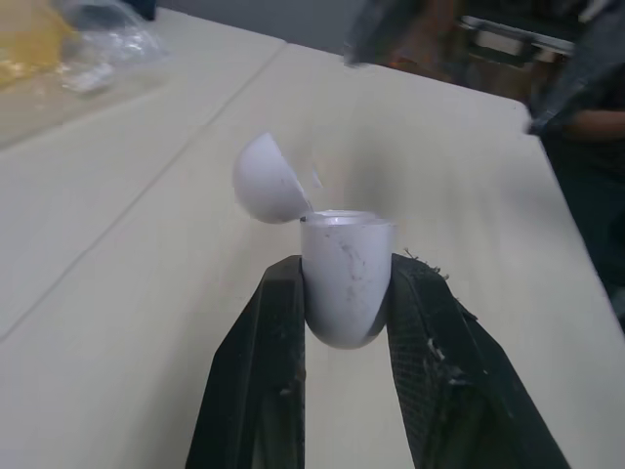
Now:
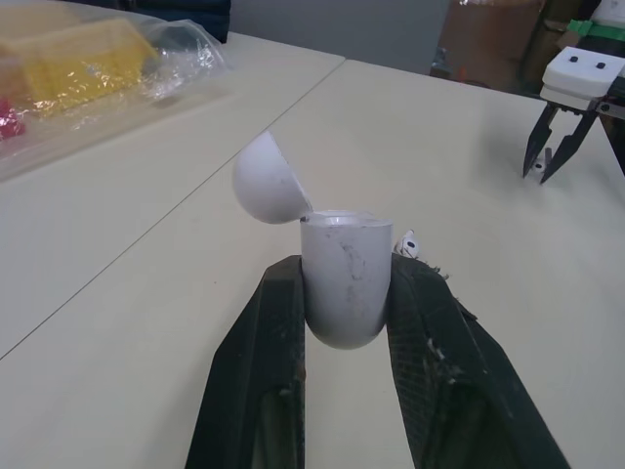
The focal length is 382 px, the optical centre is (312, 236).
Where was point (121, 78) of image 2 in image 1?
[36, 66]
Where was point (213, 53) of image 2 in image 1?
[144, 36]
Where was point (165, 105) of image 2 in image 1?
[92, 97]
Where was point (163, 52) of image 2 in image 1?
[84, 35]
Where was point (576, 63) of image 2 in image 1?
moved
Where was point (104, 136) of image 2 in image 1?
[23, 136]
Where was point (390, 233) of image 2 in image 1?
moved
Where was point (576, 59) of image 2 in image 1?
moved
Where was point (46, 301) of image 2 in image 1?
out of view
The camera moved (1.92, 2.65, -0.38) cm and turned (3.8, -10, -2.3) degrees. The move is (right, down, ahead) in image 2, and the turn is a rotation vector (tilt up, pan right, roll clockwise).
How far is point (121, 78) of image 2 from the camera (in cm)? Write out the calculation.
Match in image 1: (36, 66)
Lens distortion: small
With the camera's turn undone = (36, 66) rotated by (-3.8, 10, 2.3) degrees = (138, 102)
Shift in y = 102 - 78 = 24 px
Pixels from centre = 102 - 236 = -134 px
Depth = (focal length × move down - pixels from centre × move ahead) / shift = (382 × 2.65 - (-134) × (-0.38)) / 24 = (1012.3 - 50.92) / 24 = 961.38 / 24 = 40.1 cm
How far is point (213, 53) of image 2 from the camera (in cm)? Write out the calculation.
Match in image 1: (144, 36)
Lens distortion: small
With the camera's turn undone = (144, 36) rotated by (-3.8, 10, 2.3) degrees = (229, 72)
Shift in y = 72 - 53 = 19 px
Pixels from centre = 72 - 236 = -164 px
Depth = (focal length × move down - pixels from centre × move ahead) / shift = (382 × 2.65 - (-164) × (-0.38)) / 19 = (1012.3 - 62.32) / 19 = 949.98 / 19 = 50.0 cm
